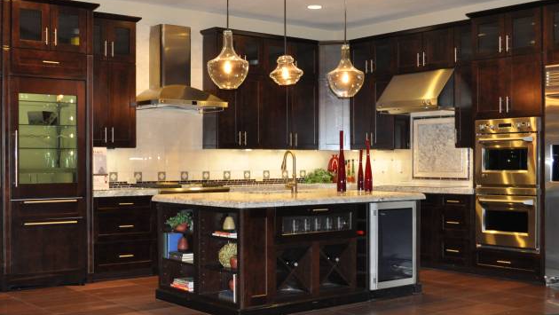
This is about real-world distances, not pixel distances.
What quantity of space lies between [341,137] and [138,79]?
9.30 feet

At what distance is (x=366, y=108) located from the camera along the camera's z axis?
9.36 m

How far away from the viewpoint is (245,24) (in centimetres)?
915

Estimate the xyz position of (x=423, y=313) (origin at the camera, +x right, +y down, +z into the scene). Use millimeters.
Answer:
(1121, 1214, 5888)

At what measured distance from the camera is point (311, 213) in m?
5.95

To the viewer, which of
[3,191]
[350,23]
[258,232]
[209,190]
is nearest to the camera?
[258,232]

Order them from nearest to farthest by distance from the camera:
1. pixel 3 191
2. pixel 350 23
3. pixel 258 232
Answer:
pixel 258 232
pixel 3 191
pixel 350 23

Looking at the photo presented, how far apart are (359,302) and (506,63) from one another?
3027 mm

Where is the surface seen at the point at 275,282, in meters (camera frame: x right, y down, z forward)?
(-0.03, 0.95, 5.73)

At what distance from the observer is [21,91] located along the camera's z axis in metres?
6.93

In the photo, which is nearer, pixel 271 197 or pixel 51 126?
pixel 271 197

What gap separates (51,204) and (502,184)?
4.41 m

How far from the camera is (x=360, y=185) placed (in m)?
7.07

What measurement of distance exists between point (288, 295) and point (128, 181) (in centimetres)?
309

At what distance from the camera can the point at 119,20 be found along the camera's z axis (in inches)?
313

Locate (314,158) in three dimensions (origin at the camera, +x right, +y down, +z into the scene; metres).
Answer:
(0.47, 0.01, 10.06)

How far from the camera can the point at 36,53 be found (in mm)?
7005

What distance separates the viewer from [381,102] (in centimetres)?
885

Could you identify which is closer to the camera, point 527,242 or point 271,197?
point 271,197

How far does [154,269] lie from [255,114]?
2.22m

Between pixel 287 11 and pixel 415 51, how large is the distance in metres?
1.54

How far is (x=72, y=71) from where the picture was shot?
7209 millimetres

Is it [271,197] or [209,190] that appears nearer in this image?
[271,197]
